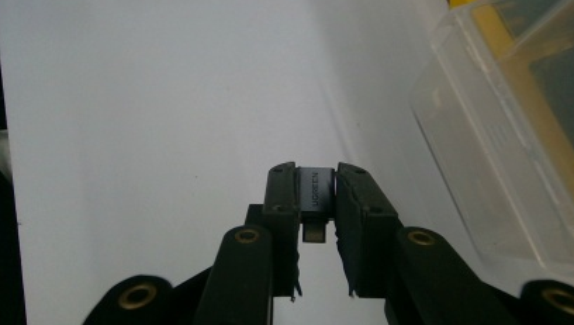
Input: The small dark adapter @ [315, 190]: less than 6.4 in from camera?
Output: Yep.
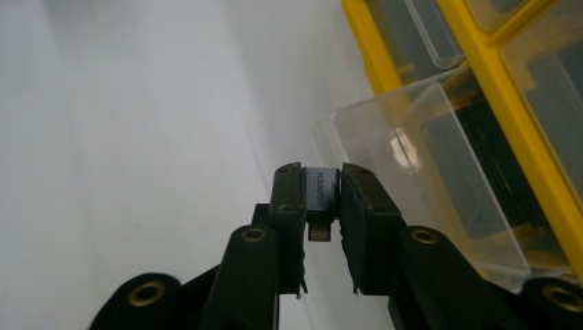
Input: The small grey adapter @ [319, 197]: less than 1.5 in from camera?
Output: Nope.
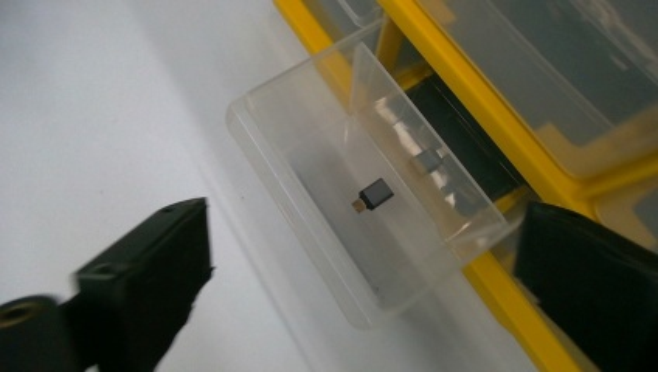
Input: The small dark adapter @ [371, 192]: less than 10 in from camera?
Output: Yep.
